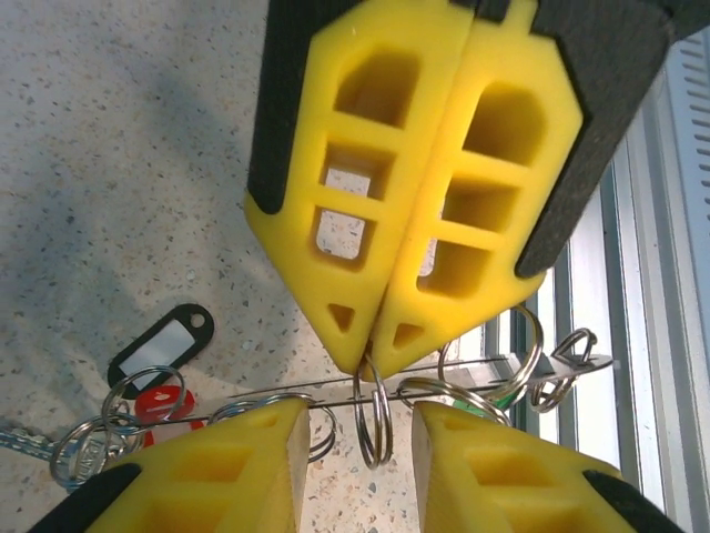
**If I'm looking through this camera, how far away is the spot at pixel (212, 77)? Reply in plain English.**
I'd say 9.2 inches.

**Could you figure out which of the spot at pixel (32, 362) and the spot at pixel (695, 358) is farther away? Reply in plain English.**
My answer is the spot at pixel (695, 358).

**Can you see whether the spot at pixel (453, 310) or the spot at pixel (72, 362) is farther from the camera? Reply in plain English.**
Probably the spot at pixel (72, 362).

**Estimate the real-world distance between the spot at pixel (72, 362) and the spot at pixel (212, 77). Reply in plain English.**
Approximately 6.2 inches.

